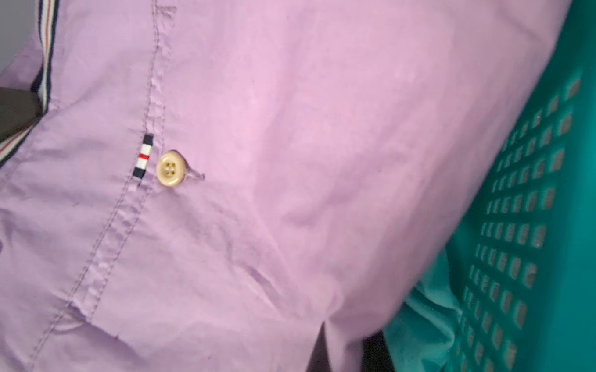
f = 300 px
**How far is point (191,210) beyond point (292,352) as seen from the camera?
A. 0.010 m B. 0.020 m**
B

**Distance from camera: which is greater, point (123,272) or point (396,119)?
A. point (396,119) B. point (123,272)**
B

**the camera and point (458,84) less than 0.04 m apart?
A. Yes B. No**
B

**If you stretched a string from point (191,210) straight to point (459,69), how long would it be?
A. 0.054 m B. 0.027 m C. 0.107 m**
C

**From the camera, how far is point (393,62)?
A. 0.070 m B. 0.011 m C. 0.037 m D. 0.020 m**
A

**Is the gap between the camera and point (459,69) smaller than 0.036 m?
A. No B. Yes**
A

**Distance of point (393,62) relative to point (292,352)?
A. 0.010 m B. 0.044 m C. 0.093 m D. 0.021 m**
C

